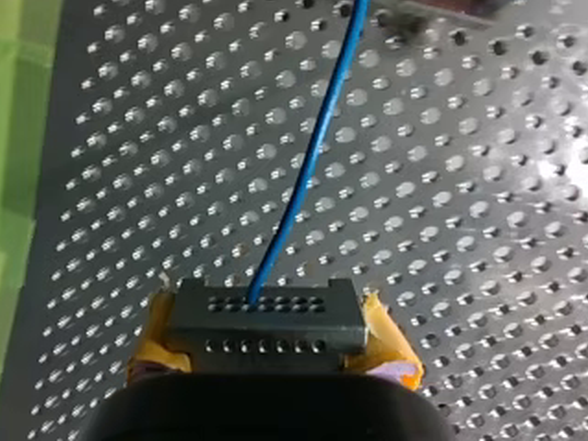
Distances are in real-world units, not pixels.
* **the spot at pixel (x=459, y=100) to the spot at pixel (x=505, y=102) straight line:** 0.9 in.
* **the spot at pixel (x=358, y=137) depth from viewpoint:** 12.0 in.
* **the spot at pixel (x=459, y=100) distance from lens:** 11.8 in.
* **lens-to-spot at pixel (x=507, y=414) distance:** 13.0 in.
* **nearer the camera, the spot at pixel (x=465, y=45) or the spot at pixel (x=172, y=264):** The spot at pixel (x=465, y=45).
* **camera range to the spot at pixel (x=505, y=102):** 11.6 in.
* **depth at the spot at pixel (x=76, y=113):** 12.6 in.
